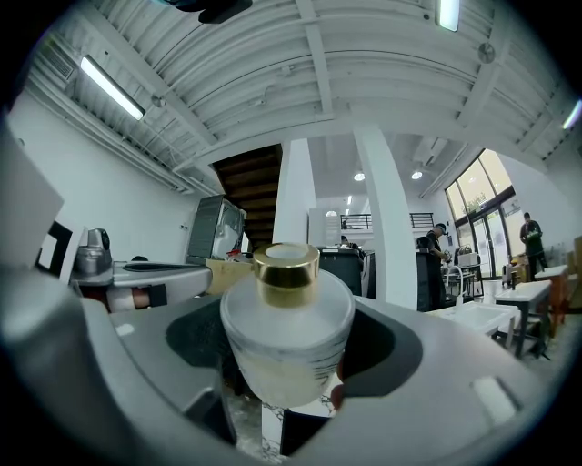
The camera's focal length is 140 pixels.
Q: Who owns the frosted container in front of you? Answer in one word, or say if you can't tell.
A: Unknown
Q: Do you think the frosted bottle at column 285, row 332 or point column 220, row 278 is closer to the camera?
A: frosted bottle at column 285, row 332
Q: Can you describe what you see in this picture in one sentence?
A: A wide-angle view shows a frosted container with a gold top close to the camera, in a white room with exposed ceiling beams, a tall glass entrance and people in the background.
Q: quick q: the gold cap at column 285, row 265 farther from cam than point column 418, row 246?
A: no
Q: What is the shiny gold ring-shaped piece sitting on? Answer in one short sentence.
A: It is sitting on top of a frosted, whitish container.
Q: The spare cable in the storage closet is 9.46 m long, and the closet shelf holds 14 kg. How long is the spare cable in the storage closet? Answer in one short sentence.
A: The spare cable is 9.46 m long.
